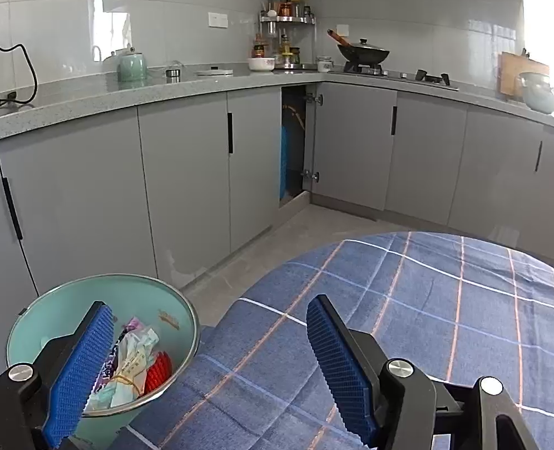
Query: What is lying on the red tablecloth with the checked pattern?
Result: The checked cloth is blue, not red, and nothing but the gripper is over it.
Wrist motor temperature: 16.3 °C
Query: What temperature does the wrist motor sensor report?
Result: 16.3 °C
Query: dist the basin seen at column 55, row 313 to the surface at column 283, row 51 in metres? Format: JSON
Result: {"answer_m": 2.24}
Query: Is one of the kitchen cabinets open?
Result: Yes, the one in the corner.
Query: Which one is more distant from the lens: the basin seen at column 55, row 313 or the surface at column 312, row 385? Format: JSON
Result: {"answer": "basin seen at column 55, row 313"}
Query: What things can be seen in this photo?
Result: There are grey cabinets, a countertop with a kettle and a wok on a stove, a corner shelf with jars, a checked cloth, a bin with rubbish in it, and black and blue gripper fingers.
